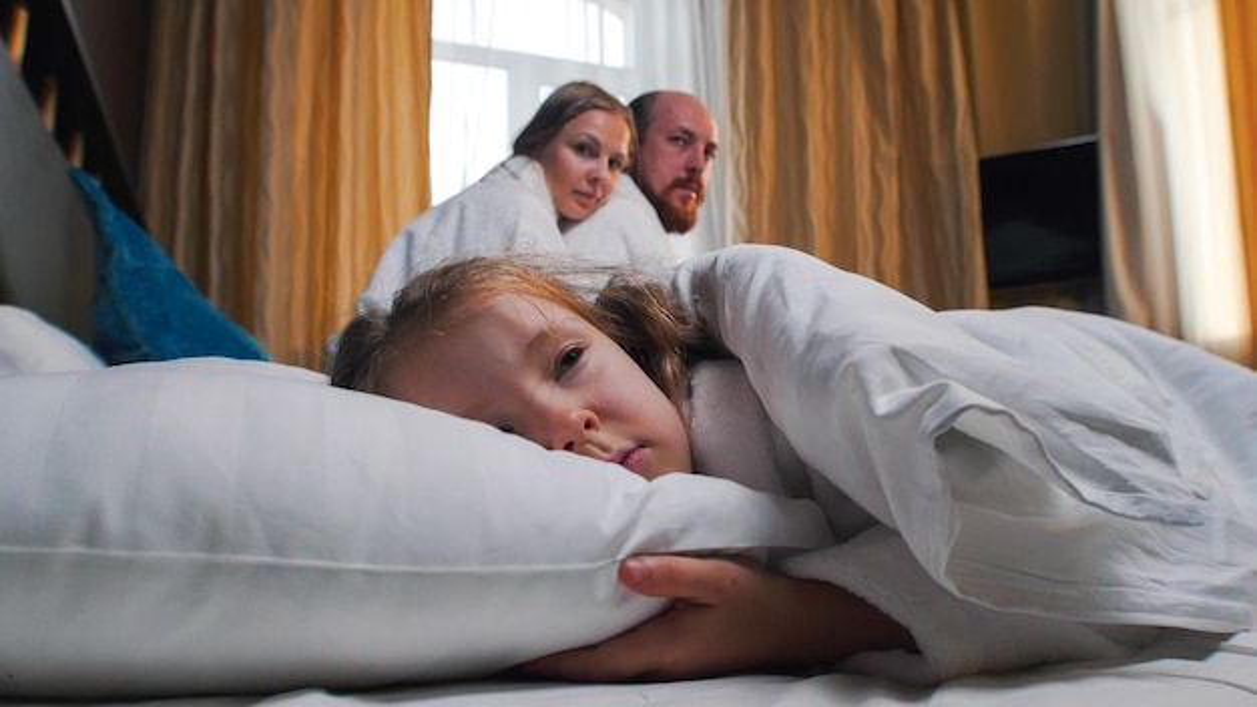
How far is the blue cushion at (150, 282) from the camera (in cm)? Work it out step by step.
Endpoints: (72, 167), (267, 360)
True size ~ 36.7 cm
Apparent size = sqrt((267 - 72)**2 + (360 - 167)**2) = 274 px
Focal length ~ 1030 px
Distance from the camera = focal length * true size / apparent size = 1030 * 36.7 / 274 = 138.0 cm
